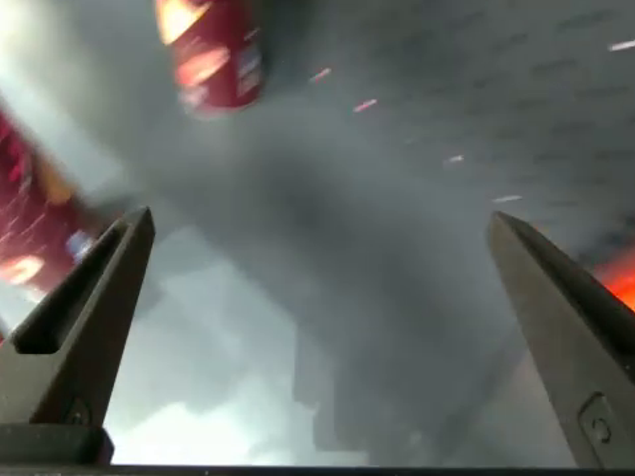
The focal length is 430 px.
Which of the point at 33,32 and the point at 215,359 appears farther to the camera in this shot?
the point at 33,32

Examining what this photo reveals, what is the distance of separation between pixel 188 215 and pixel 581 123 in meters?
0.261

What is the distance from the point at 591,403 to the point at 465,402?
201 millimetres

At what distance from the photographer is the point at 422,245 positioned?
12.19 inches

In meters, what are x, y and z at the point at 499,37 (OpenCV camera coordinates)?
(0.110, -0.122, 0.269)

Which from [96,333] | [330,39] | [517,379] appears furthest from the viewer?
[330,39]

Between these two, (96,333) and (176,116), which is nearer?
(96,333)

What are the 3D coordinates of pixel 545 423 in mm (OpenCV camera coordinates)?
(134, 110, 264)

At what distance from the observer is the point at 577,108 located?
0.262m

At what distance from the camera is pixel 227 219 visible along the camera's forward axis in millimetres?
315

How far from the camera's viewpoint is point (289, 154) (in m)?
0.340

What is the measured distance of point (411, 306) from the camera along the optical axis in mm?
291

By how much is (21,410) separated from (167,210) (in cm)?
26.8

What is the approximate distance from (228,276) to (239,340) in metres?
0.045

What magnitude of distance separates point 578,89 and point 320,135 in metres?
0.174

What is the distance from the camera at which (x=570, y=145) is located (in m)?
0.276

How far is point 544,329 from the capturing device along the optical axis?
98 millimetres

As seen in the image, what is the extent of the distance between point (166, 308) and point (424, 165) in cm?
21.5

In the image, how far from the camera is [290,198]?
1.060 feet

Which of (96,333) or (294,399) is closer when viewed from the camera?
(96,333)

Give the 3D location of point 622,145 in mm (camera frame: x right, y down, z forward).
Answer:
(173, -53, 256)

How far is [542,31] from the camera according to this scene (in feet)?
0.817

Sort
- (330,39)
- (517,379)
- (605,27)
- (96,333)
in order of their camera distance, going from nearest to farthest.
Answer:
(96,333) → (605,27) → (517,379) → (330,39)
